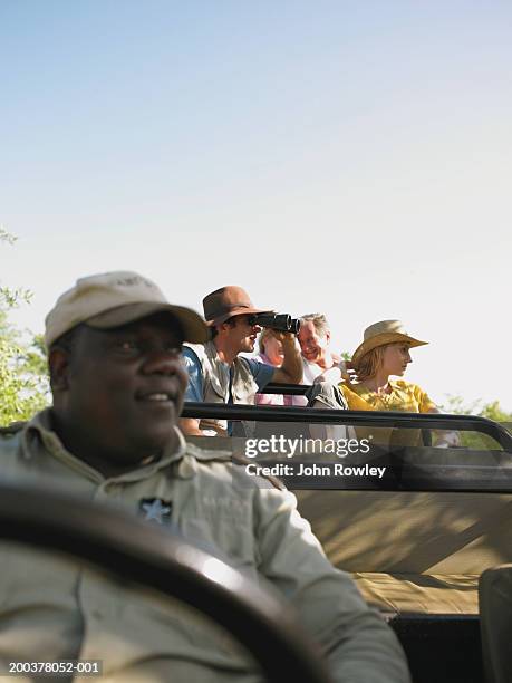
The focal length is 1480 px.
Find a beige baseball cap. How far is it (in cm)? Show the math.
Location: (117, 306)
Endpoints: (56, 304), (200, 316)
Span in pixels = sqrt((200 - 56)^2 + (316 - 304)^2) = 144 px
True span ≈ 24.3 cm
Depth = focal length * true span / span in pixels = 1480 * 24.3 / 144 = 249.8 cm
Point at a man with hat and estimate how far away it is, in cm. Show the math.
Location: (226, 361)
Endpoints: (210, 433), (247, 292)
Span in pixels = sqrt((247 - 210)^2 + (433 - 292)^2) = 146 px
True span ≈ 41.6 cm
Depth = focal length * true span / span in pixels = 1480 * 41.6 / 146 = 421.7 cm
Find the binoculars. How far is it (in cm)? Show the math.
Location: (276, 321)
Endpoints: (250, 317), (299, 326)
Span in pixels = sqrt((299 - 250)^2 + (326 - 317)^2) = 50 px
True span ≈ 14.9 cm
Depth = focal length * true span / span in pixels = 1480 * 14.9 / 50 = 441.0 cm
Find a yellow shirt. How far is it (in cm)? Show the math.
Location: (388, 401)
Endpoints: (345, 395), (434, 403)
Span in pixels = sqrt((434 - 345)^2 + (403 - 395)^2) = 89 px
True span ≈ 27.8 cm
Depth = focal length * true span / span in pixels = 1480 * 27.8 / 89 = 462.3 cm
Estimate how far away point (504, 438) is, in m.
3.775
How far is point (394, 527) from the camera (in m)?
3.612
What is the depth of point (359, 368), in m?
4.674
